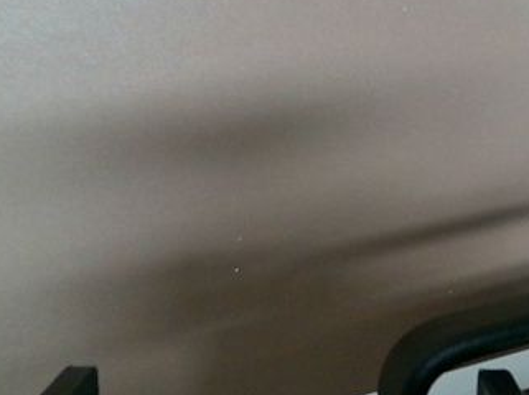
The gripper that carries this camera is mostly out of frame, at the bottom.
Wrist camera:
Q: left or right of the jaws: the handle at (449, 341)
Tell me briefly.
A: The handle at (449, 341)? right.
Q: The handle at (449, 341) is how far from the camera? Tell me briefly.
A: Around 149 millimeters.
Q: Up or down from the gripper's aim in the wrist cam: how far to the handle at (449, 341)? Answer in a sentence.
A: Shift 17 millimeters up to line up.
